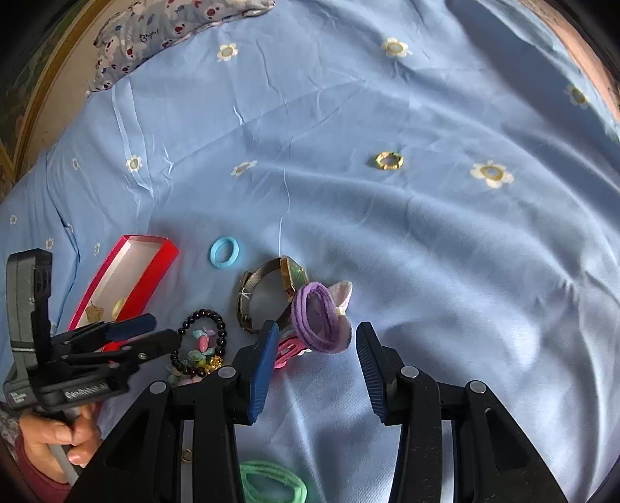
distance from camera to the spot at 135,174, in inches? -> 16.2 inches
In this photo, does the spot at 495,124 lie less than 20 inches from the point the shot was taken from? -> yes
Work out whether the spot at 311,429 or the spot at 229,229 is the more distant one. -> the spot at 229,229
